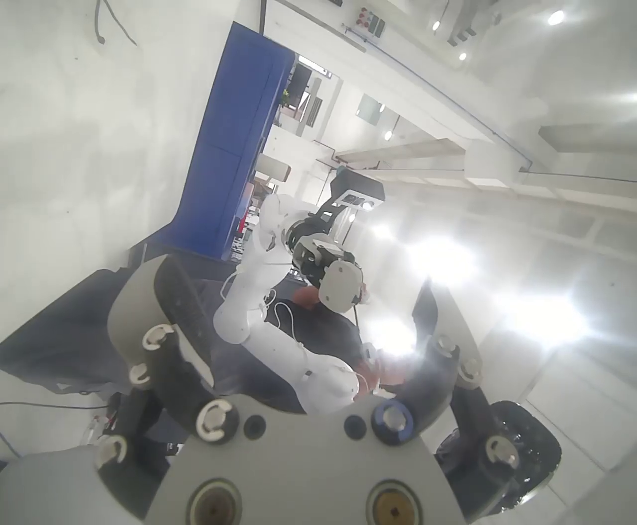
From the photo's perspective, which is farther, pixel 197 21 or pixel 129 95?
pixel 197 21

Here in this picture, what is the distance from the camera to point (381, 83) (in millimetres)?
4325

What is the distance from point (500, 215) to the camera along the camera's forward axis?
16.828 ft

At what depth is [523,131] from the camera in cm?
421.1

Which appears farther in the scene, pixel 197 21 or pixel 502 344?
pixel 502 344

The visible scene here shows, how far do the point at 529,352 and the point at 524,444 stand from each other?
5.754 metres

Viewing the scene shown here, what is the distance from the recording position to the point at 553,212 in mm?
4336

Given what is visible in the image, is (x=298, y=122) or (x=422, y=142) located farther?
(x=298, y=122)

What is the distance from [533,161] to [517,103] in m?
1.193

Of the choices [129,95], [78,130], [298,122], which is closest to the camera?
[78,130]

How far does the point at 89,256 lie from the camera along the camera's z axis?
28.1 cm

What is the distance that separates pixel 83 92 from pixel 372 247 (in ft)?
27.577

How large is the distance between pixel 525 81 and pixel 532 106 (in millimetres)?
453

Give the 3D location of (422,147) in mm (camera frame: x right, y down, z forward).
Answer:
(3044, -3079, 6278)

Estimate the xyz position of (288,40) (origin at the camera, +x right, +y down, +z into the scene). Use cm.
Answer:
(-37.6, -405.5, 413.0)

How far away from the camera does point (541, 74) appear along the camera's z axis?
135.68 inches

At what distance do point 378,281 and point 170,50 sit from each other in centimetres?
776.3

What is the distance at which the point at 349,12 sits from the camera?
3417mm

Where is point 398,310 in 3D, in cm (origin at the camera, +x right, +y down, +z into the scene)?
(249.3, 135.7, 664.0)

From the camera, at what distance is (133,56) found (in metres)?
0.230

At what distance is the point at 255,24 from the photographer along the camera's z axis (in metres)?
3.685

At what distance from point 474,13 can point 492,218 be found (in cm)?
385.4

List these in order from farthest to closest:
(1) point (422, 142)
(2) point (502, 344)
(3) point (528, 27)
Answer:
(1) point (422, 142)
(2) point (502, 344)
(3) point (528, 27)
